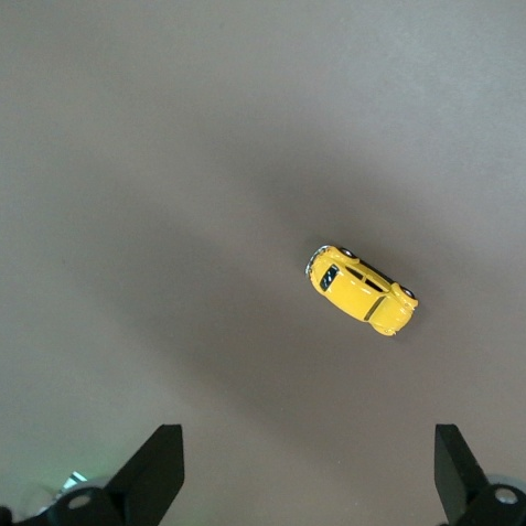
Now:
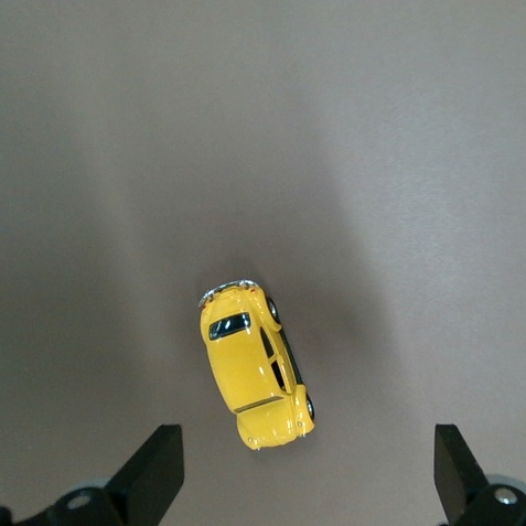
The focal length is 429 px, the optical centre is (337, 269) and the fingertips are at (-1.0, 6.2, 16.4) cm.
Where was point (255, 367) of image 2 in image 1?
[358, 289]
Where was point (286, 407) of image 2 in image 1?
[392, 300]
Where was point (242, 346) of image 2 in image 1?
[343, 283]
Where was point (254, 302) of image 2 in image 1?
[333, 256]
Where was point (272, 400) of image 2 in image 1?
[381, 301]
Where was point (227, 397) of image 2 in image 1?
[356, 315]
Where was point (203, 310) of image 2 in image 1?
[311, 279]
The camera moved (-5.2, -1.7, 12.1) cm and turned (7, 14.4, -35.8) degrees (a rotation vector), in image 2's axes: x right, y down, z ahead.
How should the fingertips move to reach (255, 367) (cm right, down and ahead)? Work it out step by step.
In image 1: (358, 289)
Lens distortion: small
Corrected for the turn = (358, 289) rotated by (-7, -14.4, 35.8) degrees = (223, 315)
Parallax in y = 315 - 367 = -52 px
Pixels from centre = 315 - 269 = 46 px
Depth = (focal length * move down - pixels from centre * move ahead) / parallax = (429 * (-1.7) - 46 * 12.1) / (-52) = (-729.3 - 556.6) / (-52) = -1285.9 / (-52) = 24.7 cm
Right of the camera = (x - centre x) * depth / focal length = (255 - 337) * 24.7 / 429 = -4.7 cm
Down from the camera = (y - centre y) * depth / focal length = (367 - 269) * 24.7 / 429 = 5.6 cm
Offset = (right, down, depth) - fingertips = (-4.7, 5.6, 24.7) - (-1.0, 6.2, 16.4) = (-3.7, -0.6, 8.3) cm
Would closing now pinch that exact spot? no
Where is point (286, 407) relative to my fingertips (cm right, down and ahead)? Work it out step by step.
In image 1: (392, 300)
Lens distortion: small
Corrected for the turn = (392, 300) rotated by (-7, -14.4, 35.8) degrees = (245, 345)
Parallax in y = 345 - 407 = -62 px
Pixels from centre = 345 - 269 = 76 px
Depth = (focal length * move down - pixels from centre * move ahead) / parallax = (429 * (-1.7) - 76 * 12.1) / (-62) = (-729.3 - 919.6) / (-62) = -1648.9 / (-62) = 26.6 cm
Right of the camera = (x - centre x) * depth / focal length = (286 - 337) * 26.6 / 429 = -3.2 cm
Down from the camera = (y - centre y) * depth / focal length = (407 - 269) * 26.6 / 429 = 8.6 cm
Offset = (right, down, depth) - fingertips = (-3.2, 8.6, 26.6) - (-1.0, 6.2, 16.4) = (-2.2, 2.4, 10.2) cm
Would closing now pinch that exact spot? no
